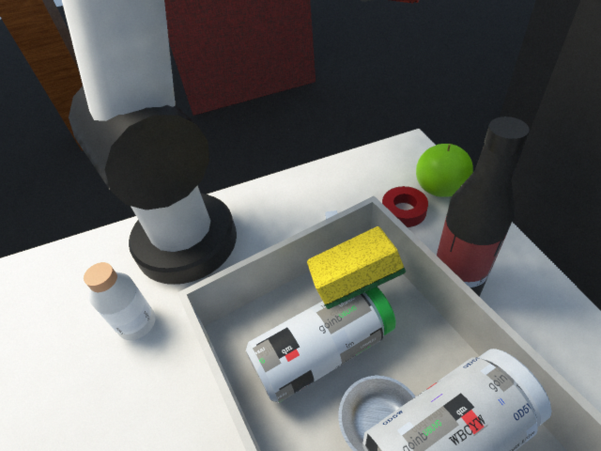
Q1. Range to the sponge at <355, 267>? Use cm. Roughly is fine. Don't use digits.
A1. forty-one centimetres

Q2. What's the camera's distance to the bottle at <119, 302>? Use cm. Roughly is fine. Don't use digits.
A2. forty-five centimetres

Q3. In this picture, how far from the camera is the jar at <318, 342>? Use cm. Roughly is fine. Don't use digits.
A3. forty-one centimetres

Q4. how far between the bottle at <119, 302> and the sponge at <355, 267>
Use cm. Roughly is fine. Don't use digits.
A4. twenty-six centimetres

